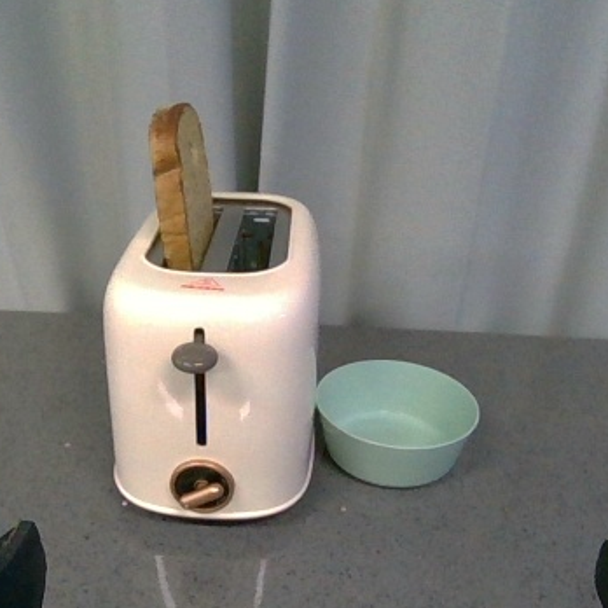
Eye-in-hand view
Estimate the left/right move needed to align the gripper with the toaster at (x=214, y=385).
left by 3.0 centimeters
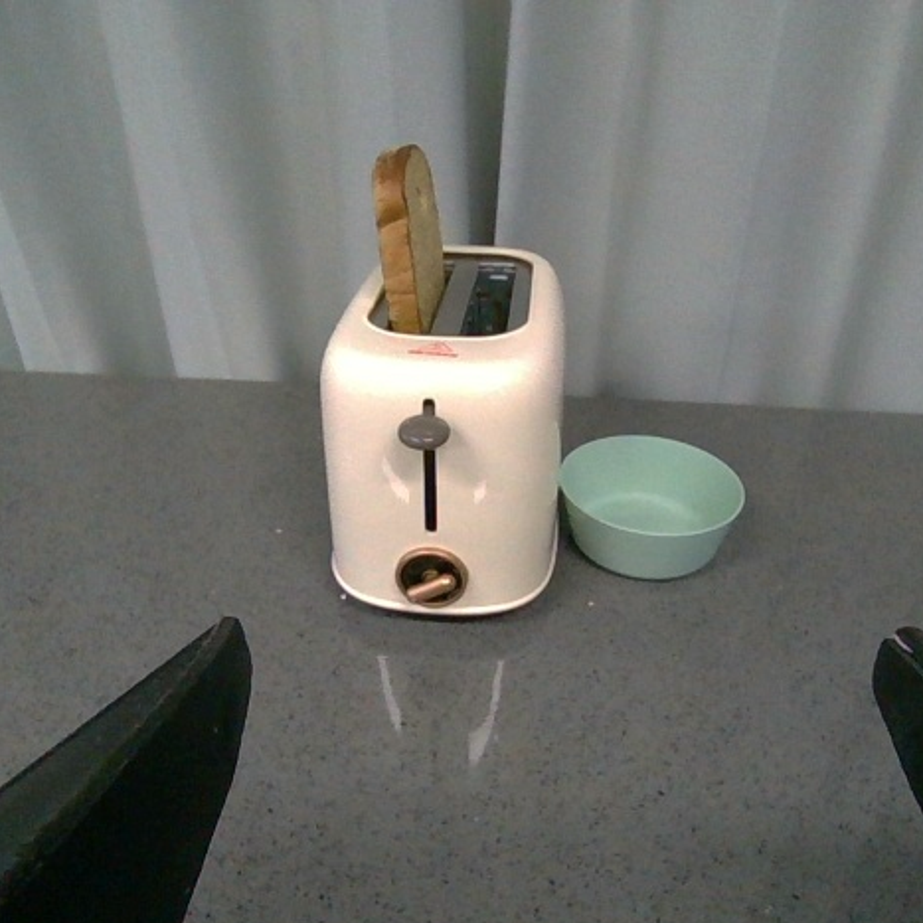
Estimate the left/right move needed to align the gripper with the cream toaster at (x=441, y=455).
left by 3.0 centimeters
